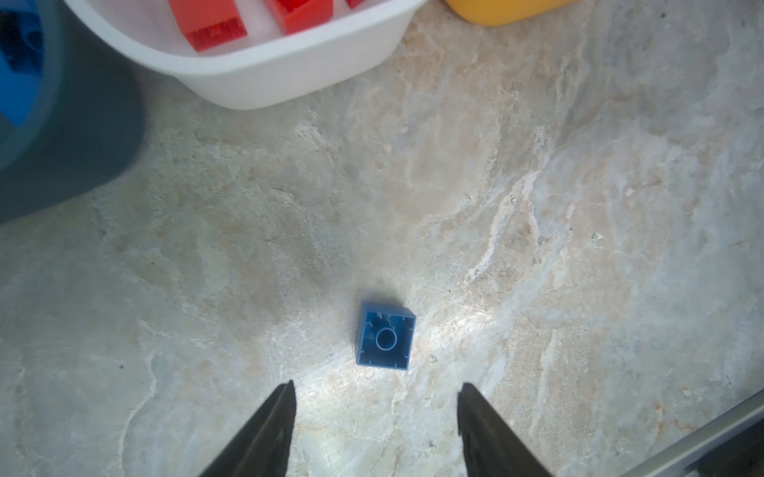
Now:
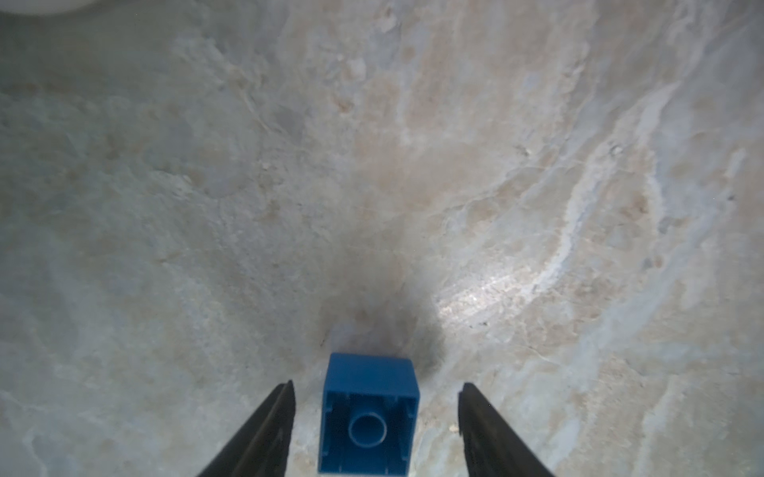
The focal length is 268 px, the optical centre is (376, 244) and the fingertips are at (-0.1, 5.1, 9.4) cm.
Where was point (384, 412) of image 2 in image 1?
[395, 329]
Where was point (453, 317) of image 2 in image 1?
[431, 285]
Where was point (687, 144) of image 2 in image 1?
[547, 200]
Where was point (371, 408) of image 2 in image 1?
[389, 326]
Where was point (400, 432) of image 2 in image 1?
[404, 341]
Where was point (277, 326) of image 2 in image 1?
[330, 285]
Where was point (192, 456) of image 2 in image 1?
[261, 375]
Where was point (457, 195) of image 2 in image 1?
[435, 216]
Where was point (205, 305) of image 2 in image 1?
[288, 269]
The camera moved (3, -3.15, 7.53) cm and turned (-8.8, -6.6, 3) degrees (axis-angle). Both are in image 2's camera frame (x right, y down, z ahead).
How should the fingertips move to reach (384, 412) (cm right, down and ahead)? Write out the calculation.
In image 1: (395, 329)
Lens distortion: small
With the camera's turn undone = (395, 329) rotated by (8.8, 6.6, -3) degrees = (429, 285)
Parallax in y = 285 - 412 = -127 px
Pixels from centre = 285 - 244 = 41 px
Depth = (focal length * move down - pixels from centre * move ahead) / parallax = (268 * (-3.15) - 41 * 7.53) / (-127) = (-844.2 - 308.73) / (-127) = -1152.93 / (-127) = 9.1 cm
Right of the camera: about 0.3 cm
Down from the camera: about 5.3 cm
From the fingertips = (right, down, depth) - fingertips = (0.3, 5.3, 9.1) - (-0.1, 5.1, 9.4) = (0.4, 0.2, -0.3) cm
Would closing now pinch that exact spot? yes
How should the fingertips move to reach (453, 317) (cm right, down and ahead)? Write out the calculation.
In image 1: (431, 285)
Lens distortion: small
With the camera's turn undone = (431, 285) rotated by (8.8, 6.6, -3) degrees = (464, 240)
Parallax in y = 240 - 317 = -77 px
Pixels from centre = 240 - 244 = -4 px
Depth = (focal length * move down - pixels from centre * move ahead) / parallax = (268 * (-3.15) - (-4) * 7.53) / (-77) = (-844.2 - (-30.12)) / (-77) = -814.08 / (-77) = 10.6 cm
Right of the camera: about 3.0 cm
Down from the camera: about 2.7 cm
From the fingertips = (right, down, depth) - fingertips = (3.0, 2.7, 10.6) - (-0.1, 5.1, 9.4) = (3.1, -2.4, 1.2) cm
Would closing now pinch that exact spot? no
